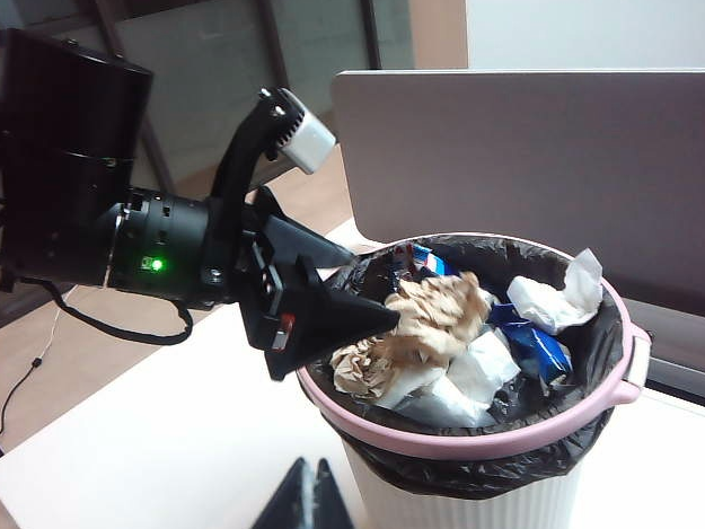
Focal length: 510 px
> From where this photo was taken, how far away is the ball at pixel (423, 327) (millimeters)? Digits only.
338
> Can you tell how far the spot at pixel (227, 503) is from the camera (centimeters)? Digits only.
59.2
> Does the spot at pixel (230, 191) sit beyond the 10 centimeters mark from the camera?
Yes
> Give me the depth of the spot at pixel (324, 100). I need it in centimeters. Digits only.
387.6
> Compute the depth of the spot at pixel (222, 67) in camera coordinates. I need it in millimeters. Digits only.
3209
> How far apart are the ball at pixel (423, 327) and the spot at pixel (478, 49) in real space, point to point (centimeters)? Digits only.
183.2
